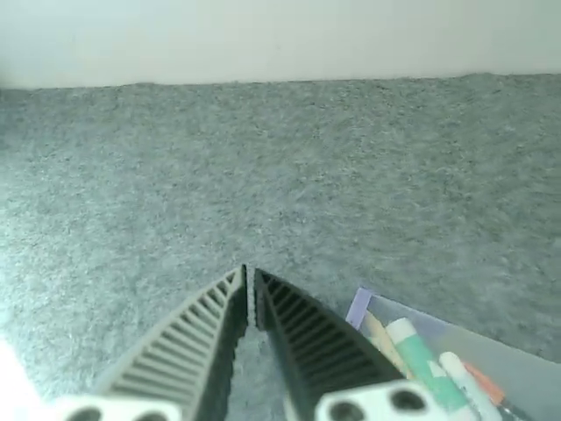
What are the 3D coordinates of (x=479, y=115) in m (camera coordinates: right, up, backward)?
(0.229, 0.109, -0.456)

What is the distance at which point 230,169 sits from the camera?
383mm

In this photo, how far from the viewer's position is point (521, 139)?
1.403 feet

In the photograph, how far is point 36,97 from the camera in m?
0.45

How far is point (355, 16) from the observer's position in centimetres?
44.9

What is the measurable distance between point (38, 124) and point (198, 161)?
0.595 ft

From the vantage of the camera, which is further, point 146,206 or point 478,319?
point 146,206

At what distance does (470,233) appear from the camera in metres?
0.34

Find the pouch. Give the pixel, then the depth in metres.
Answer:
(491, 355), 0.270 metres

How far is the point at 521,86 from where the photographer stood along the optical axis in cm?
50.0

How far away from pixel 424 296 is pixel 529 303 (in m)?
0.08

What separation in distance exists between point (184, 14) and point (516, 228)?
0.39 m

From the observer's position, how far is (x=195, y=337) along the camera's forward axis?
0.315 ft

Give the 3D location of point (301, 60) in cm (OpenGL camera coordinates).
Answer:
(2.7, 18.1, -47.8)

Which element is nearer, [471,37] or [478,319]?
[478,319]

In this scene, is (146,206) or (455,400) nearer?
(455,400)

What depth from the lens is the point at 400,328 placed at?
0.27 m

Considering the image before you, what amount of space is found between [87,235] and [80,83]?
8.79 inches
